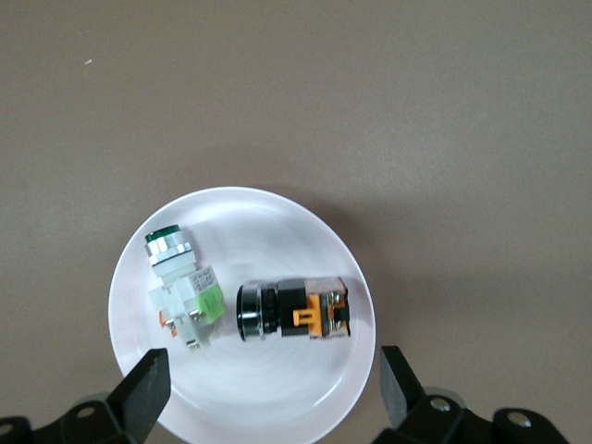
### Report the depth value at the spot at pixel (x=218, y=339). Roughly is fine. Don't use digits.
Two hundred sixty millimetres.

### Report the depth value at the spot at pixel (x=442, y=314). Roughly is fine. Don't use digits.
Two hundred thirty-seven millimetres.

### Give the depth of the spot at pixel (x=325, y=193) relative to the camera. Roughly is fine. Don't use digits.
Two hundred forty-three millimetres.

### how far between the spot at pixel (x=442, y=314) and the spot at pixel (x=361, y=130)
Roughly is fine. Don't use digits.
One hundred thirty-three millimetres.

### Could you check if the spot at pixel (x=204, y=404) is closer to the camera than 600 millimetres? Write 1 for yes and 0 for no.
1

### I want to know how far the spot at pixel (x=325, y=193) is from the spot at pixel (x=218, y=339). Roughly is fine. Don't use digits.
One hundred thirty-one millimetres.

